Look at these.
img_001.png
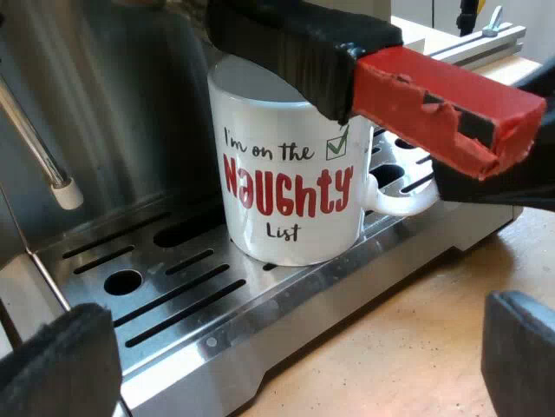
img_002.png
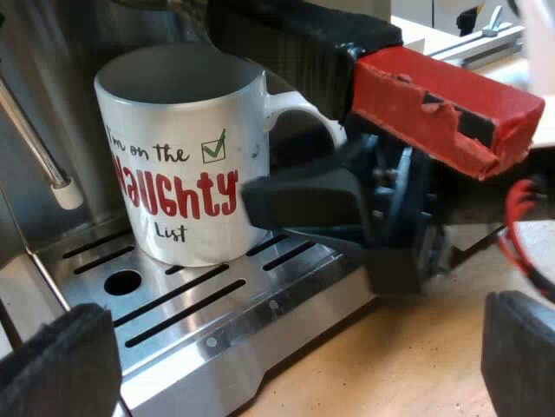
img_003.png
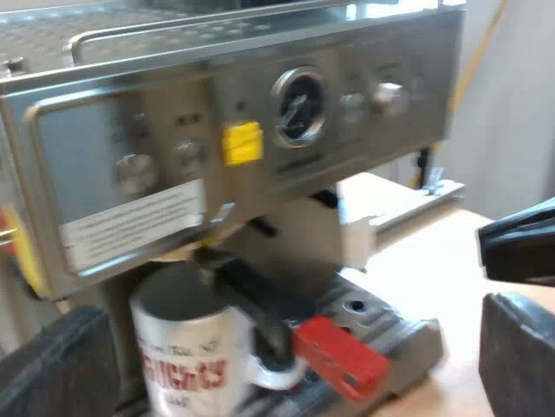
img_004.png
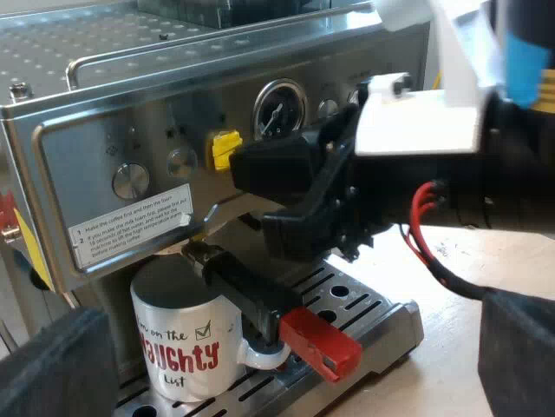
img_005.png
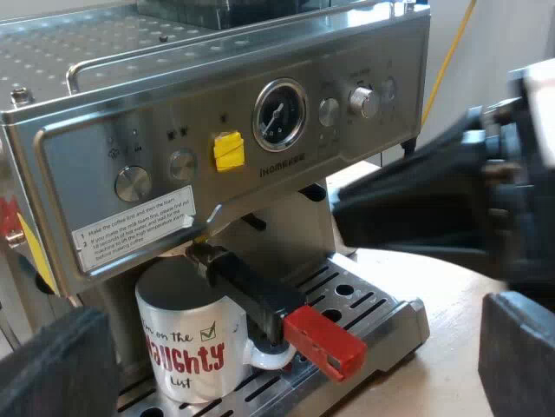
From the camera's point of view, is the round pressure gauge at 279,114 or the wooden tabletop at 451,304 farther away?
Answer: the wooden tabletop
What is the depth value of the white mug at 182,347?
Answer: 39.3 cm
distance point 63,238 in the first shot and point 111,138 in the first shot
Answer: 6.5 cm
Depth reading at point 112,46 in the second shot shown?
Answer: 27.4 cm
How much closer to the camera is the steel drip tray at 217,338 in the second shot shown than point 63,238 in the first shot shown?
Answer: 5.7 cm
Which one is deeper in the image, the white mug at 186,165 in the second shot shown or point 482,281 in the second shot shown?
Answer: point 482,281 in the second shot shown
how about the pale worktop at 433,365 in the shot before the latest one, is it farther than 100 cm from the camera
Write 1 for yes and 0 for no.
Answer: 0
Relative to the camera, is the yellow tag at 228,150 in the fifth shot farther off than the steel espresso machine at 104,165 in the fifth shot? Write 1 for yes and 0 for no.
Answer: 1
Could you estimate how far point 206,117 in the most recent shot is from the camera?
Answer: 29.0 cm
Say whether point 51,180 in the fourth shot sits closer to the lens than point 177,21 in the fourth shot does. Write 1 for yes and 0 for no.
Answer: 1
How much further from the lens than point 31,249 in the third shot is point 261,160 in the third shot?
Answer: 6.5 cm
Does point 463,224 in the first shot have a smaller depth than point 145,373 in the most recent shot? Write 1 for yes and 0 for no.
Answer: 1
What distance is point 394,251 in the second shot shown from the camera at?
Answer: 19.1 cm
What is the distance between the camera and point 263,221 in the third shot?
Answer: 39.0 cm
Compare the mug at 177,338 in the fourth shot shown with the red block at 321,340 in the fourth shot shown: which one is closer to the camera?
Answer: the red block
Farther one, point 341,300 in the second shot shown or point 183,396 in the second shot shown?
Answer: point 341,300 in the second shot shown
